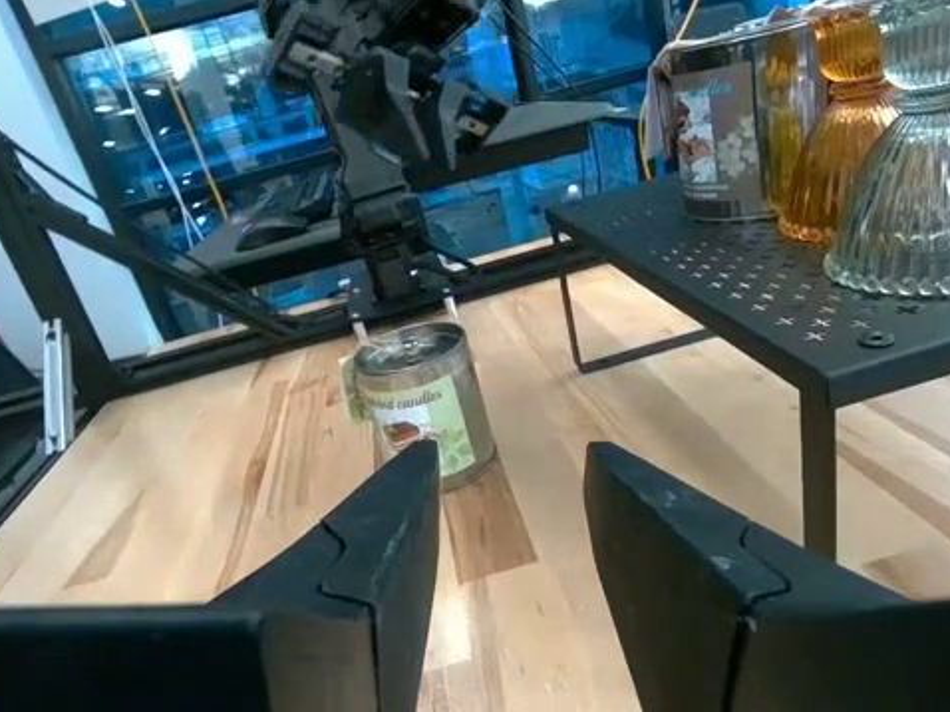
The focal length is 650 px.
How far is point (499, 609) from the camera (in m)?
0.312
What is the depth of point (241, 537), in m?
0.422
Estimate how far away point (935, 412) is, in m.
0.365
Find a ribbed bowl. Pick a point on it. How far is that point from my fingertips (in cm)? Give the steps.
Where the fingertips would meet: at (524, 466), depth ≈ 10.9 cm
Ribbed bowl: at (947, 235), depth ≈ 20.4 cm
Ahead = object depth − fingertip depth = 20.4 − 10.9 = 9.5 cm
Right of the fingertips ≈ 14.4 cm
Down from the fingertips ≈ -5.7 cm
Straight-line distance = √(ahead² + right² + down²) = √(9.5² + 14.4² + (-5.7)²) = 18.2 cm
